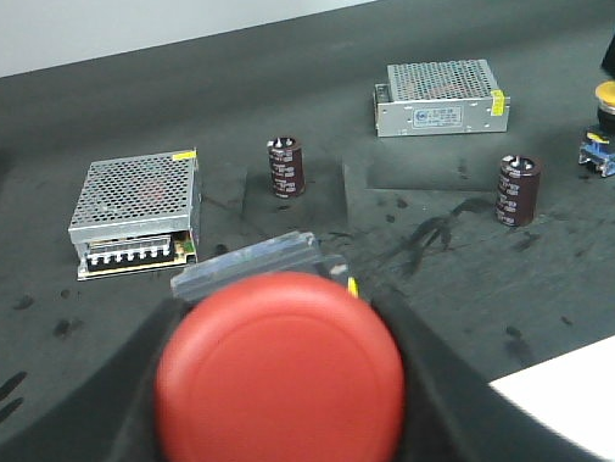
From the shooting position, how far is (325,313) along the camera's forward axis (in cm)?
9.1

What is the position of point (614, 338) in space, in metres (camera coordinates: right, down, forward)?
(0.181, 0.063, 0.373)

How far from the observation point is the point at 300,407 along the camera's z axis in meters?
0.090

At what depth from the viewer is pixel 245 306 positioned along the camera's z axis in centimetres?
9.1

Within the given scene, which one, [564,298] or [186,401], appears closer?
[186,401]

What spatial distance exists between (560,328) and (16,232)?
0.456m

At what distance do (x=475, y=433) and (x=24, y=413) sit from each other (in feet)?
1.248

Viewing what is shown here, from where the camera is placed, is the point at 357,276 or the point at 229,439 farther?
the point at 357,276

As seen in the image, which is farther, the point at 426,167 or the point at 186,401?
the point at 426,167

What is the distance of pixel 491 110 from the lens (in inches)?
23.78

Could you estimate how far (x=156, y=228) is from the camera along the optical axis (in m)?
0.477

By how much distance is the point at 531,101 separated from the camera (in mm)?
668

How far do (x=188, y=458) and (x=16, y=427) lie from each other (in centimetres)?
33.2

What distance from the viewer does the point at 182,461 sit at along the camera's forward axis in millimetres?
90

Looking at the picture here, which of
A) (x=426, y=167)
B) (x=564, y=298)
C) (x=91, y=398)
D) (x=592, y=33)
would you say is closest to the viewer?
(x=91, y=398)

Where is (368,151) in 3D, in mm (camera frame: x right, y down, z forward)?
(62, -81, 609)

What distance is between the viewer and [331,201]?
21.43 inches

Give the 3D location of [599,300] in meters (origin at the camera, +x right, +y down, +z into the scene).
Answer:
(0.199, 0.047, 0.427)

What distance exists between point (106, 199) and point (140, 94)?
0.313 meters

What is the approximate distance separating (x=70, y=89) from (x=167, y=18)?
0.199 m

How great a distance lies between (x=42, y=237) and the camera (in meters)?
0.534

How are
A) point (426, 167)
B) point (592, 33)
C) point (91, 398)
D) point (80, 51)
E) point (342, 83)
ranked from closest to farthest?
point (91, 398), point (426, 167), point (342, 83), point (592, 33), point (80, 51)

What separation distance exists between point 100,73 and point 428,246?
583 mm
